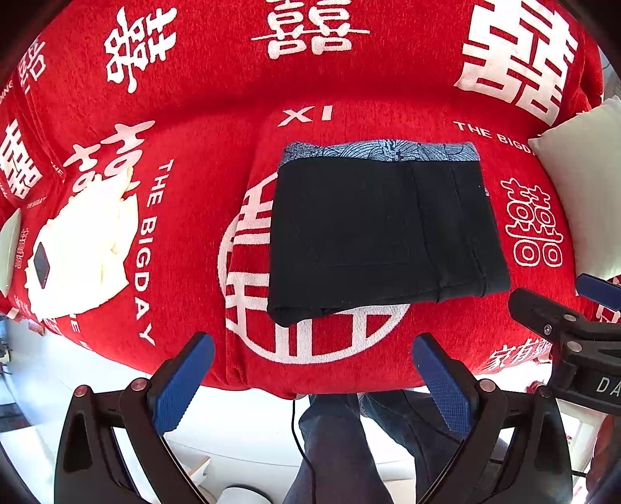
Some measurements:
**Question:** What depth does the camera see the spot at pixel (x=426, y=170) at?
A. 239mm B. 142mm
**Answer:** A.

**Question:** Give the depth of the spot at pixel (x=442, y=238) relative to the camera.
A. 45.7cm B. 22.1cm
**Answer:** B.

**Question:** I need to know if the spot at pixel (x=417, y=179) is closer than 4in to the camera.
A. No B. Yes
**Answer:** A.

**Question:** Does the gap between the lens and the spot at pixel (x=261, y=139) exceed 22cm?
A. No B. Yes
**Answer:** B.

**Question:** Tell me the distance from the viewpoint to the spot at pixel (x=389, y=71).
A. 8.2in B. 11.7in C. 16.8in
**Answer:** B.

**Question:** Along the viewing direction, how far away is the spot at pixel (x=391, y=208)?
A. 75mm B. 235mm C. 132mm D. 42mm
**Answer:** B.

